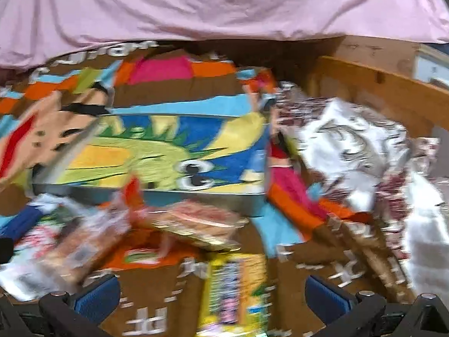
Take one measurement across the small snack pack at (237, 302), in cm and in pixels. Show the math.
Real size ≈ 5.5 cm
Opposite edges: (202, 302), (267, 302)
Apparent size = 267 - 202 = 65 px
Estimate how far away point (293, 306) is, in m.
0.22
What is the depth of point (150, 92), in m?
0.60
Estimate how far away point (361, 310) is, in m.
0.08
